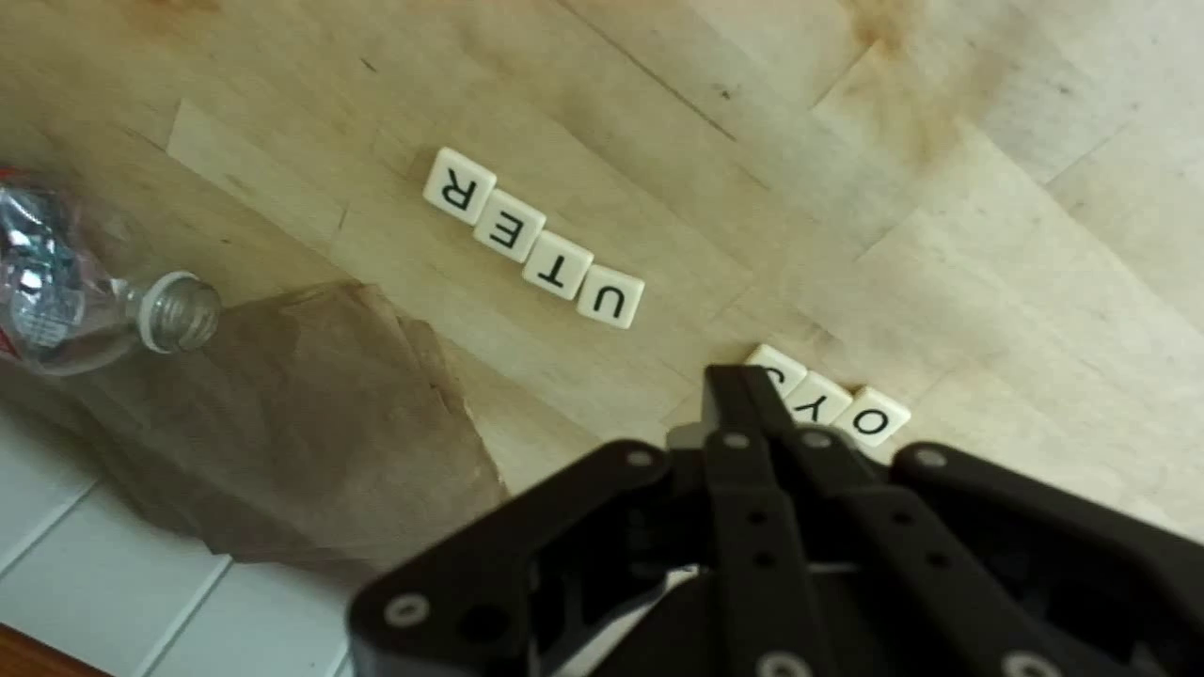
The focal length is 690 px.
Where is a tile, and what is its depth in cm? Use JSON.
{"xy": [462, 181], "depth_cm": 21.1}
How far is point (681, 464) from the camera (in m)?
0.128
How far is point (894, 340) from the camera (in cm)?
21.8
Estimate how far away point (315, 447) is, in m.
0.296
